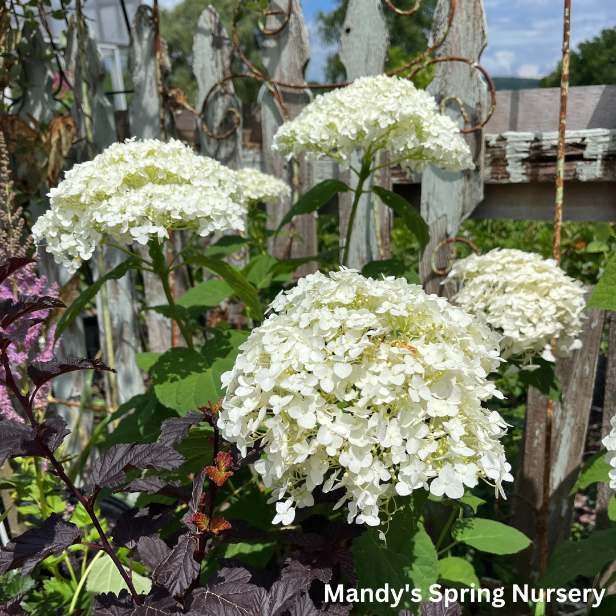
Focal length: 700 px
**Question:** how wide the wooden post at column 560, row 449 is? Roughly is fine.
**Answer:** Approx. 0.08 meters.

**Question:** Can the hand, opened 0.3 meters, get around the white hydrangea flower cluster at column 366, row 395? Reply YES or NO.
**Answer:** YES.

**Question:** What's the depth of the dark purple ninebark leaf at column 130, row 461 in this frame? Roughly is fine.
**Answer:** Approx. 0.58 meters.

